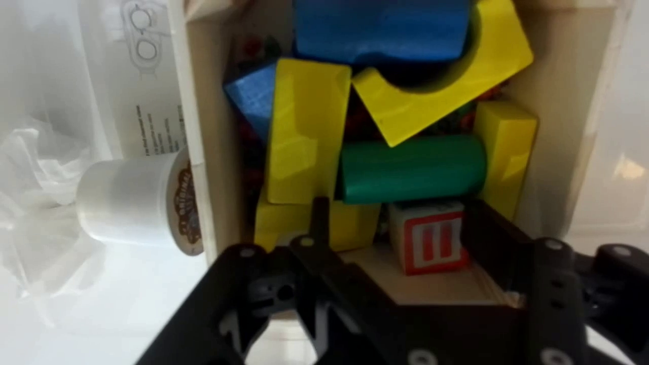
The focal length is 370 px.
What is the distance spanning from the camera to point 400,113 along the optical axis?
0.467ft

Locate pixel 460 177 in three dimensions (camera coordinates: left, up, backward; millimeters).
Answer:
(-56, 3, -156)

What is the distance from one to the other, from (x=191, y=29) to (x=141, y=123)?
0.291ft

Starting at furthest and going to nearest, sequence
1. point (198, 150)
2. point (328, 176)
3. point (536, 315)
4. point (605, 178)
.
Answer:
point (605, 178), point (328, 176), point (198, 150), point (536, 315)

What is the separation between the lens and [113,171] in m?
0.169

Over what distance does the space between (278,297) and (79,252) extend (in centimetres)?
13.8

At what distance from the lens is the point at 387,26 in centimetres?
12.8

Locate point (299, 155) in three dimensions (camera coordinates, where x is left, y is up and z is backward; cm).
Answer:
(1.1, 1.2, -14.9)

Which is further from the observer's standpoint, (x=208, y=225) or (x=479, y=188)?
(x=479, y=188)

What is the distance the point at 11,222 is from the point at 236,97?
0.126 meters

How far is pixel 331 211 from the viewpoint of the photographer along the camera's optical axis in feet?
0.547

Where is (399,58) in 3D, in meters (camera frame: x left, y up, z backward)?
(-0.026, 0.046, -0.135)

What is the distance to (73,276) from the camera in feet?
0.619

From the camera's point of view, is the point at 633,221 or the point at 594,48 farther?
the point at 633,221

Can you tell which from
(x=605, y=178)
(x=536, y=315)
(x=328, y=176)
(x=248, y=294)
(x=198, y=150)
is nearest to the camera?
(x=536, y=315)

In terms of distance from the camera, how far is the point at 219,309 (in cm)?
9.0

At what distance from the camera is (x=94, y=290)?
22.6 centimetres

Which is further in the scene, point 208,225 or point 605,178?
point 605,178

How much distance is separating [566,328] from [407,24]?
101 mm

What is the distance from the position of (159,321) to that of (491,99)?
228mm

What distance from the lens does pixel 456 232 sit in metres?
0.163

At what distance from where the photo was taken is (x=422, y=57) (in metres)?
0.135

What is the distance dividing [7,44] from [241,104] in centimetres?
12.5
